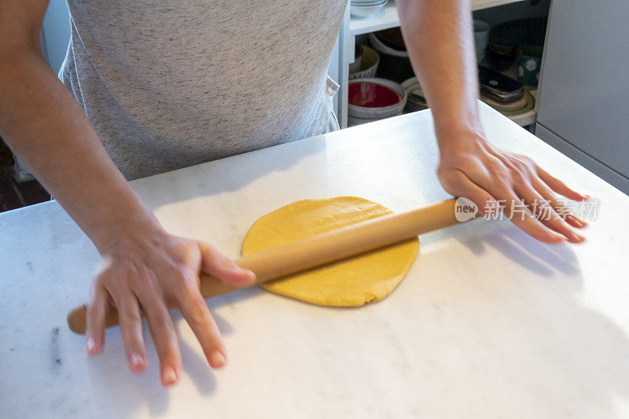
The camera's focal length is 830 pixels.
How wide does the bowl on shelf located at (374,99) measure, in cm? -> 12.1 cm
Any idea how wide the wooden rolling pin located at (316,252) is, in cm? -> 3.2 cm
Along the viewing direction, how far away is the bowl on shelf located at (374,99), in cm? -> 174.8 cm
